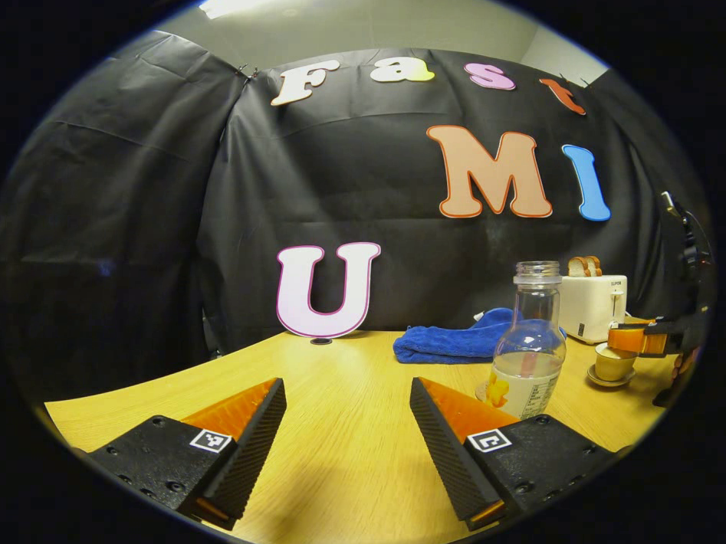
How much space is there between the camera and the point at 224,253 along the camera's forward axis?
713mm

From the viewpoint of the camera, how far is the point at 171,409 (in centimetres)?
19.1

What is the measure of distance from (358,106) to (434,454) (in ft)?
3.130

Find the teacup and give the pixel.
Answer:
(612,365)

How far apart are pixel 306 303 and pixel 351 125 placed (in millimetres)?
662

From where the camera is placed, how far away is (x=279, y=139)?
2.416 ft

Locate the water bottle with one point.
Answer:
(528, 355)

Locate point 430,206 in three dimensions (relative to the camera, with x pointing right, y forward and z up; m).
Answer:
(0.186, 0.635, 0.204)

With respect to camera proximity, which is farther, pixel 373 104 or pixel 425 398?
pixel 373 104

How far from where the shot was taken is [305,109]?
707mm

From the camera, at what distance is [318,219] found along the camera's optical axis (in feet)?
2.373

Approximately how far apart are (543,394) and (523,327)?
6.8cm

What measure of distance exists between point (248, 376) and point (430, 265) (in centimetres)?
52.4

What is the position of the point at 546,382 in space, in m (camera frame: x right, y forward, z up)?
(0.141, 0.129, -0.094)

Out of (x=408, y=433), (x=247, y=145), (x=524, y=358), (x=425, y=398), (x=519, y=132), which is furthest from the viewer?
(x=247, y=145)

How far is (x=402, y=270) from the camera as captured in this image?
66.1cm

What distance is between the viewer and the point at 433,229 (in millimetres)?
635

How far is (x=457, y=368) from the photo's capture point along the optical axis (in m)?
0.369

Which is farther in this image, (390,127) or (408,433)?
(390,127)
